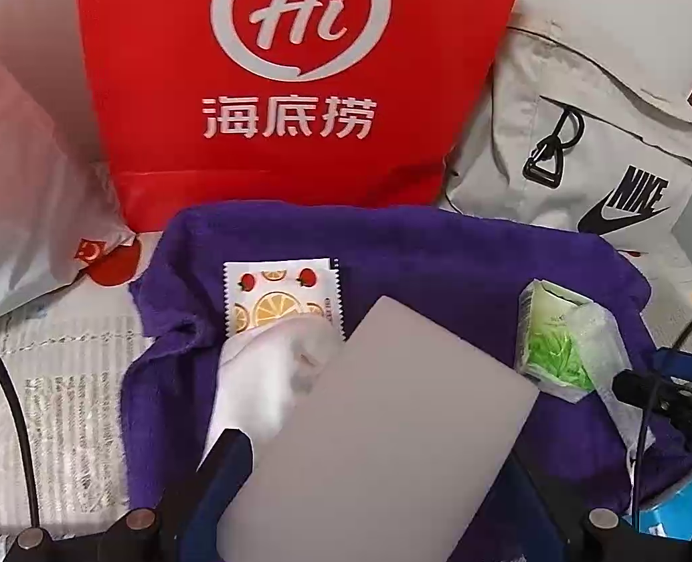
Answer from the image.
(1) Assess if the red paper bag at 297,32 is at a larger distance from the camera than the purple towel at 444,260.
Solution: Nope
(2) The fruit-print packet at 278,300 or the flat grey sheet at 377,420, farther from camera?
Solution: The fruit-print packet
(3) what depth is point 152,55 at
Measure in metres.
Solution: 0.169 m
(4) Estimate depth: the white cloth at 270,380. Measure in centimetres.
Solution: 15.9 cm
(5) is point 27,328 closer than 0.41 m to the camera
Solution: Yep
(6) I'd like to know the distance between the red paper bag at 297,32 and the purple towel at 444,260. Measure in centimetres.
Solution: 17.8 cm
